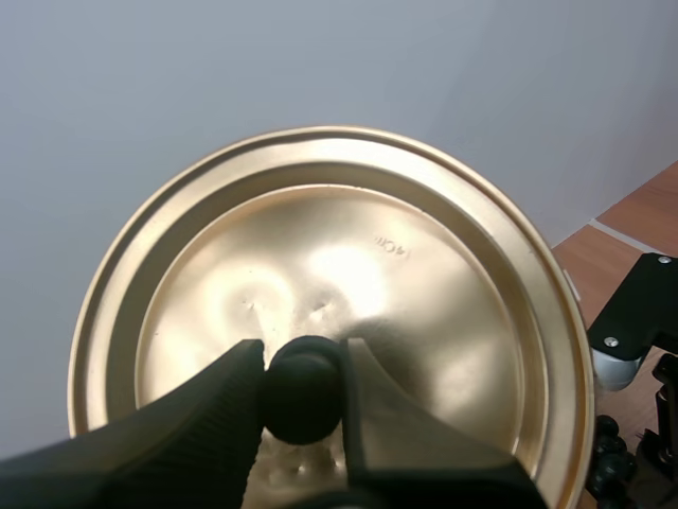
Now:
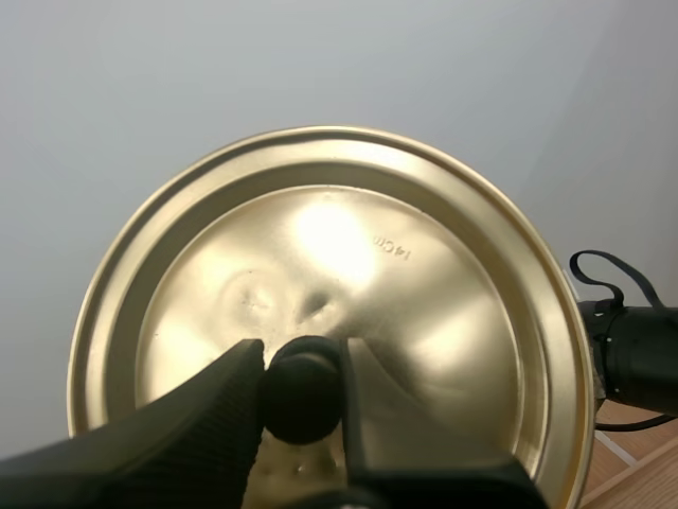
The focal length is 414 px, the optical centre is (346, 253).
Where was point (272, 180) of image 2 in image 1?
moved
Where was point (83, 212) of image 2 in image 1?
out of view
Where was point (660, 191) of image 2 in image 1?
[649, 30]
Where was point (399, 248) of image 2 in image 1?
moved
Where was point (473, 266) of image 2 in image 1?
moved
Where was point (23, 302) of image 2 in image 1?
out of view
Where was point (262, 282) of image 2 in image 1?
moved
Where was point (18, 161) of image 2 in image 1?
out of view
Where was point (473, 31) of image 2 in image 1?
out of view
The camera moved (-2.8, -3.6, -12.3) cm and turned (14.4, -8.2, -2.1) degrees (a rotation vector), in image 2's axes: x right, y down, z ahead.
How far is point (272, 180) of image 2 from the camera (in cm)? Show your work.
Same point in image 1: it moved, so can't triangulate
Depth by eye ≈ 14.6 cm
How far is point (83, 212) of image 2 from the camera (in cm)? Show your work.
Same point in image 1: out of view, so can't triangulate
Depth by eye ≈ 40.6 cm
